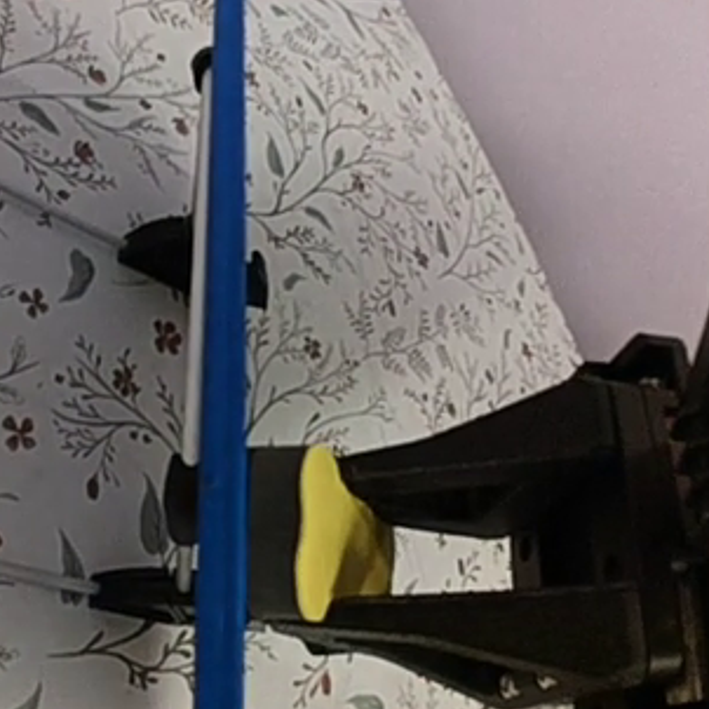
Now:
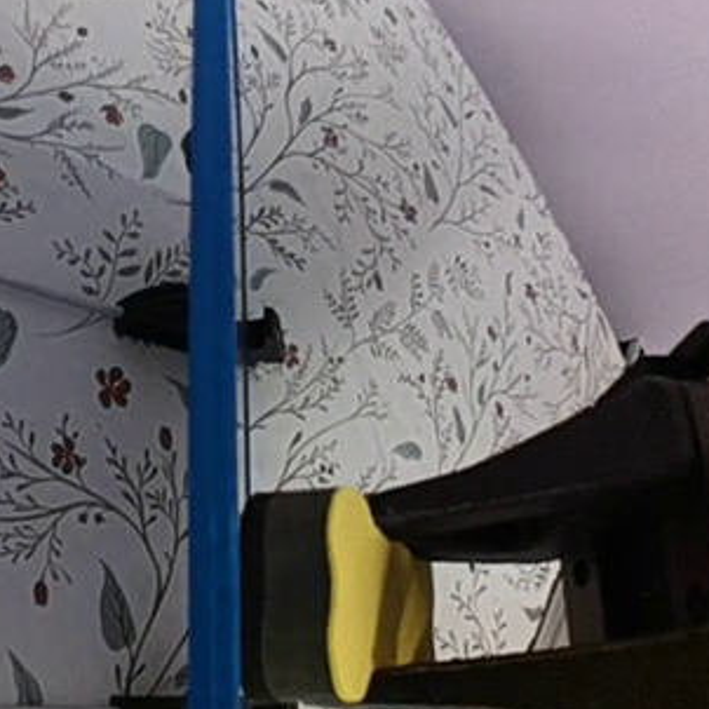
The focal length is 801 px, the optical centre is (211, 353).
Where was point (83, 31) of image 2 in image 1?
[161, 57]
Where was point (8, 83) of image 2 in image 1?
[100, 84]
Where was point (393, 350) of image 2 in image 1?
[401, 368]
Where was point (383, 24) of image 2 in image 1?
[409, 100]
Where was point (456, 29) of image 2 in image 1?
[474, 118]
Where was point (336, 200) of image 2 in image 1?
[360, 235]
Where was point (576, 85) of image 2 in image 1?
[579, 174]
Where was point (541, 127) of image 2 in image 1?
[545, 212]
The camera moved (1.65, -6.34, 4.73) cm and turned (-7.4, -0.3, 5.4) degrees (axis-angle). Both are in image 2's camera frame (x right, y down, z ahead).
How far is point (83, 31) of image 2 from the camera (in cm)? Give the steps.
In image 1: (161, 57)
Lens distortion: too large to triangulate
Estimated depth ≈ 35.3 cm
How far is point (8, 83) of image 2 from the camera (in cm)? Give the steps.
In image 1: (100, 84)
Lens distortion: too large to triangulate
Estimated depth ≈ 31.4 cm
